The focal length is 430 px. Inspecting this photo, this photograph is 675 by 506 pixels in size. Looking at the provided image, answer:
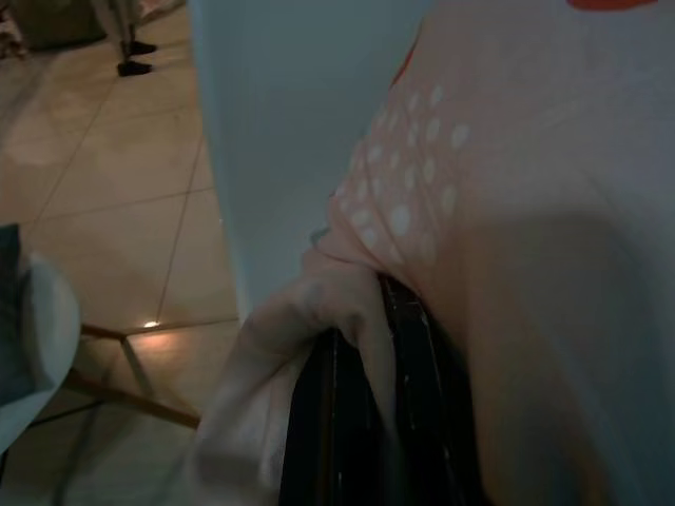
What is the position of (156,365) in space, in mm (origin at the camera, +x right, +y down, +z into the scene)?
(-416, 255, 962)

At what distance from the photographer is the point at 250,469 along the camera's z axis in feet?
0.322

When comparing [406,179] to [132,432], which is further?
[132,432]

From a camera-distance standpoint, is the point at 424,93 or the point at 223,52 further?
the point at 223,52

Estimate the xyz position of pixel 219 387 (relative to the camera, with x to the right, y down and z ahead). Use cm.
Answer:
(-3.0, 3.3, 10.5)

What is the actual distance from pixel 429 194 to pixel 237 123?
0.864 ft

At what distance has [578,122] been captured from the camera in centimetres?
7.2

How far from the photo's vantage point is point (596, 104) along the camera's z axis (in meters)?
0.073

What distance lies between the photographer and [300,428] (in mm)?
72

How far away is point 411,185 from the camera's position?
0.107 metres

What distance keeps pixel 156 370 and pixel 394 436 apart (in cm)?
101.3

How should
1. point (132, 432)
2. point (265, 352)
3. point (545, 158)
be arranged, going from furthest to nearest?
1. point (132, 432)
2. point (265, 352)
3. point (545, 158)

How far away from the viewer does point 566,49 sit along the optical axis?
0.084m

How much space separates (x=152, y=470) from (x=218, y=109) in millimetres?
799

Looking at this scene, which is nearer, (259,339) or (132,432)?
(259,339)

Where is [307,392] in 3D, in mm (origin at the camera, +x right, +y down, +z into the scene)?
(-6, 26, 80)

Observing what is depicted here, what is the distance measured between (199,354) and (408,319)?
961mm

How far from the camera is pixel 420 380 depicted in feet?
0.223

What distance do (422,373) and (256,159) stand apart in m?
0.301

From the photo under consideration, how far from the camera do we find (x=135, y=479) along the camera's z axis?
835 mm

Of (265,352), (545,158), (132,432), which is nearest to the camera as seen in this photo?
(545,158)

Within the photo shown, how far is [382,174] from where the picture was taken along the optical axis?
12.2 centimetres
